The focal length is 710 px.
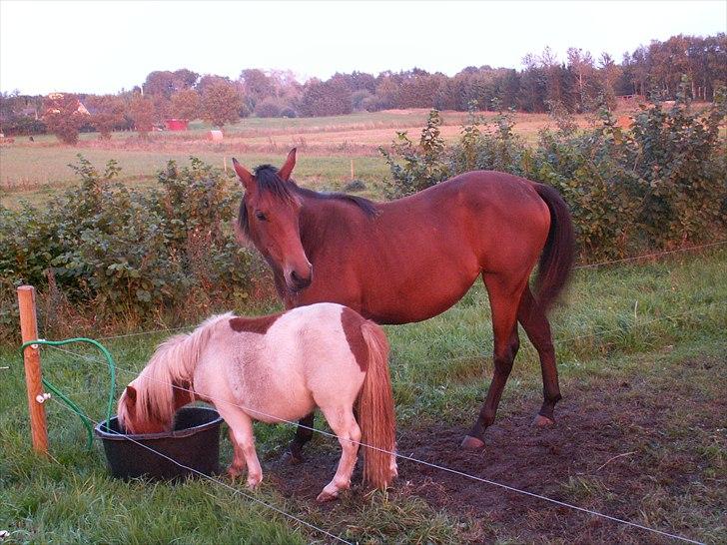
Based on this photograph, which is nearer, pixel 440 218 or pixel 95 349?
pixel 440 218

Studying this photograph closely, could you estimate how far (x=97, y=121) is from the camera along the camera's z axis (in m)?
43.2

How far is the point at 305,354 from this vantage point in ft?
12.7

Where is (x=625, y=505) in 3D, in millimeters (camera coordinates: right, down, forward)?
(1365, 1215, 3680)

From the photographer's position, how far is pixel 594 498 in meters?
3.77

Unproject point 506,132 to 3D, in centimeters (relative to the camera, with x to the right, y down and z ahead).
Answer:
(218, -214, 1077)

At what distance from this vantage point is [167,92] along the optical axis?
54.7 m

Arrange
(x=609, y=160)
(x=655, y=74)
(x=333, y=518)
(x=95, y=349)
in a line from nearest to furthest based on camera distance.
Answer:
(x=333, y=518) → (x=95, y=349) → (x=609, y=160) → (x=655, y=74)

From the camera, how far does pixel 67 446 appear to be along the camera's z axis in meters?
4.75

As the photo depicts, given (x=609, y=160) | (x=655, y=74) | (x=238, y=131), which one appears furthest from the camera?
(x=238, y=131)

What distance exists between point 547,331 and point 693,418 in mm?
1149

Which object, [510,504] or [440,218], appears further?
[440,218]

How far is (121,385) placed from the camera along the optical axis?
6.05 metres

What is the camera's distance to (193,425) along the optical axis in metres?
4.70

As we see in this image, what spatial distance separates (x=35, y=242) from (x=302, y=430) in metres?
5.09

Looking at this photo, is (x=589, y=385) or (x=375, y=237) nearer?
(x=375, y=237)

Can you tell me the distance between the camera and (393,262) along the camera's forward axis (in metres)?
4.82

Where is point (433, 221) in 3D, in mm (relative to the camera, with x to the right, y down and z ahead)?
(491, -359, 4930)

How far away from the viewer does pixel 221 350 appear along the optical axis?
4125 millimetres

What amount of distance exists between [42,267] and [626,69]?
13504 mm

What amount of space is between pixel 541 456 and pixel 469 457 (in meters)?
0.46

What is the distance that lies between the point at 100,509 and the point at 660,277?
7.49 m

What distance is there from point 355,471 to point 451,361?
2263 mm
